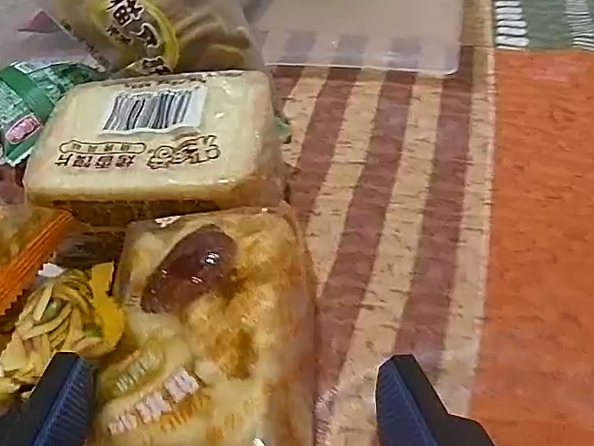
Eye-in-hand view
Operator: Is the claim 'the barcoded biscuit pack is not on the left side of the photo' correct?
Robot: no
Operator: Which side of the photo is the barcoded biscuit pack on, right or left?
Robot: left
